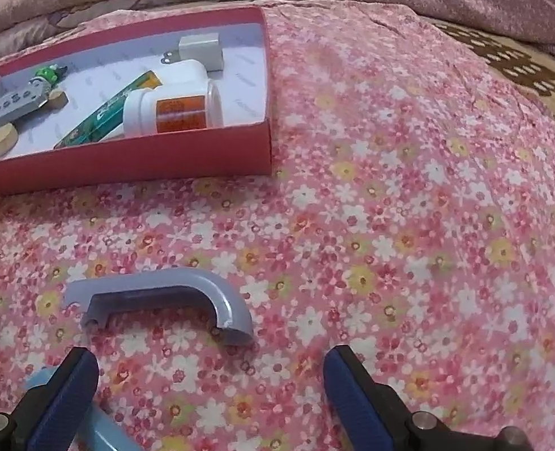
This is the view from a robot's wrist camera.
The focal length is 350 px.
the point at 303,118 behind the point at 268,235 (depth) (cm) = 5
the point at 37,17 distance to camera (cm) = 60
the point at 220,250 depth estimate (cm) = 15
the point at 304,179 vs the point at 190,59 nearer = point at 304,179
